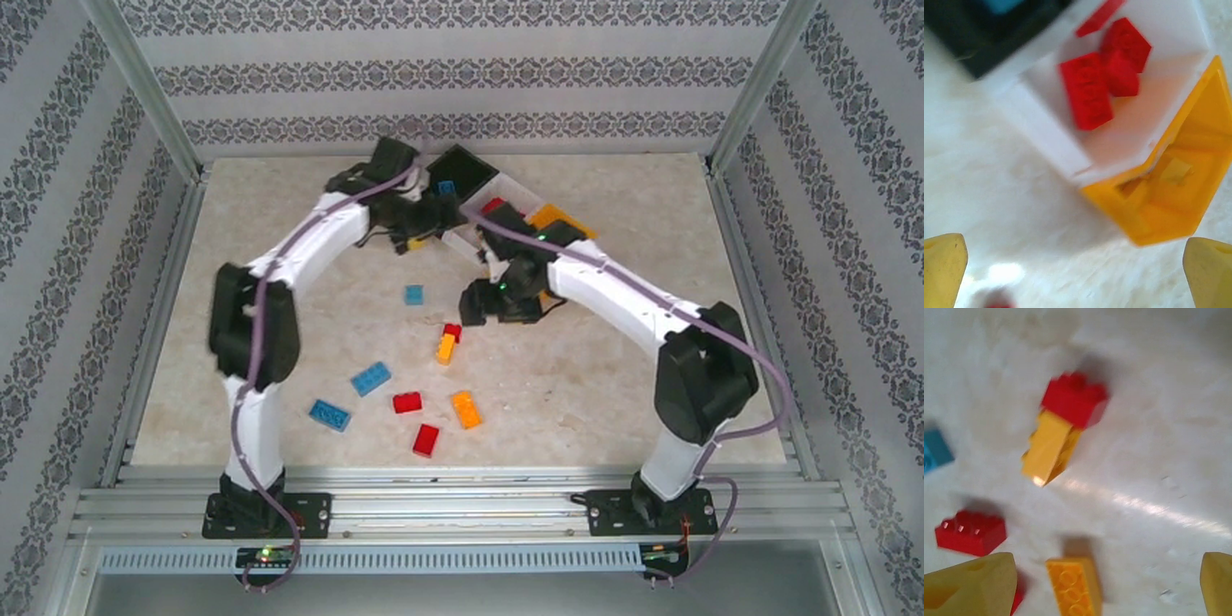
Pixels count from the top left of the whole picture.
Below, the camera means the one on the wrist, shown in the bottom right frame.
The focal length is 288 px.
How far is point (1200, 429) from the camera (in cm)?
18.1
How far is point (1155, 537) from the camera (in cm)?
21.3
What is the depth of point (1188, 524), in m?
0.202
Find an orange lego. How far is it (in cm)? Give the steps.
Location: (1074, 590)
Edge pixels: (1056, 599), (1100, 587)
Size in the image = sqrt((1100 - 1056)^2 + (599 - 587)^2) = 46 px
Real size: about 3.7 cm
Distance = focal length * real size / size in the image = 288 * 3.7 / 46 = 23.2 cm
